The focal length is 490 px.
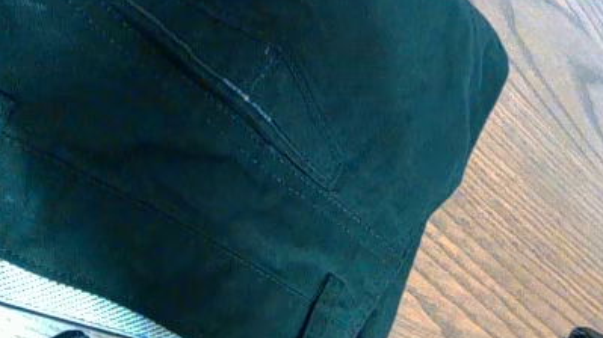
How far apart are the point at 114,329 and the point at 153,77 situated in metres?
0.10

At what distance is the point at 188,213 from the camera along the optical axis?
0.668 ft

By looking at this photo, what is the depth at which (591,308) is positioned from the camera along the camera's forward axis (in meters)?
0.41

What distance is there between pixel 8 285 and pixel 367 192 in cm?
15.8

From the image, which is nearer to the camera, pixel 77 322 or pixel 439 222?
pixel 77 322

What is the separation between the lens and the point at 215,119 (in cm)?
20.5

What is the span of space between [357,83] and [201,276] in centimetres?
11.7

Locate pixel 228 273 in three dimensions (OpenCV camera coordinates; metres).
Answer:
(-0.031, 0.045, 0.213)

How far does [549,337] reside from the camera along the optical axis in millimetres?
389

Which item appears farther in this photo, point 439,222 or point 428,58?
point 439,222

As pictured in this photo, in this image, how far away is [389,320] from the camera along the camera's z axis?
0.31 meters

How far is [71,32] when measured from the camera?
17.8 cm

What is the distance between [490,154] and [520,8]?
0.390ft

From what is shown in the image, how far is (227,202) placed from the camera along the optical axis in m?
0.21

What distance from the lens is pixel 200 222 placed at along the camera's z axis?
20.6cm

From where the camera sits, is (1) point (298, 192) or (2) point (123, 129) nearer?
(2) point (123, 129)

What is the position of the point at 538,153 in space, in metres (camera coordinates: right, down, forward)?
(0.191, -0.013, 0.384)

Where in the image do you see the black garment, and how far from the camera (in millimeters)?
(144, 136), 194 millimeters
